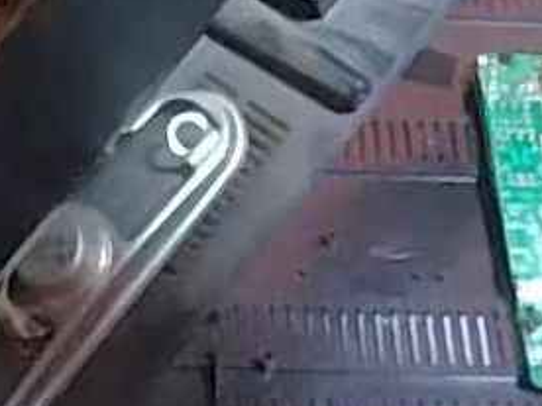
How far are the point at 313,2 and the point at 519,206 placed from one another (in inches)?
5.08

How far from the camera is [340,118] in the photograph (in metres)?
0.354

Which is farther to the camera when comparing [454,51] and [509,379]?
[454,51]

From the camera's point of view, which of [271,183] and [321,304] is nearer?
[271,183]

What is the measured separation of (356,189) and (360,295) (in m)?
0.045

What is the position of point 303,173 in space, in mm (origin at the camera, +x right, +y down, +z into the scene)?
(9, -9, 350)

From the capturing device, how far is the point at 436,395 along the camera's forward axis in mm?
404

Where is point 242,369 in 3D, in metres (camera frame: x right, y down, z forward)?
(-0.009, 0.055, 0.398)

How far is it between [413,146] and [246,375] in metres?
0.119

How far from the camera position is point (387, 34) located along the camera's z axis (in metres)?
0.357

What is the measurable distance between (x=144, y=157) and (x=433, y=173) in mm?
146

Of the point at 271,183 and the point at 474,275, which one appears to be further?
the point at 474,275

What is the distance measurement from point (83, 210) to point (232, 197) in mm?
47

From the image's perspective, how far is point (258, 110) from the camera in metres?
0.358

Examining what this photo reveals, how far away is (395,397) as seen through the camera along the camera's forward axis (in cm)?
40.2

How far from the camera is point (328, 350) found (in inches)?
16.06

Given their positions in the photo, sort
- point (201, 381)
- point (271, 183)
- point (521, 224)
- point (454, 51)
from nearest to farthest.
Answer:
point (271, 183)
point (201, 381)
point (521, 224)
point (454, 51)

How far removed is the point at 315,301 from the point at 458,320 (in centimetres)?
5.0

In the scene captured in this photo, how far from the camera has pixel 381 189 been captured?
44.8 centimetres

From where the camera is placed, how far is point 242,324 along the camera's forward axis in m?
0.407

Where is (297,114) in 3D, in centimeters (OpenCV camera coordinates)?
(0.8, -2.6, 35.6)

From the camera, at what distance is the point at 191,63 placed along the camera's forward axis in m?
0.364

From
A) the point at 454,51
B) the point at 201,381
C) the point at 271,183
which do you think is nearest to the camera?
the point at 271,183
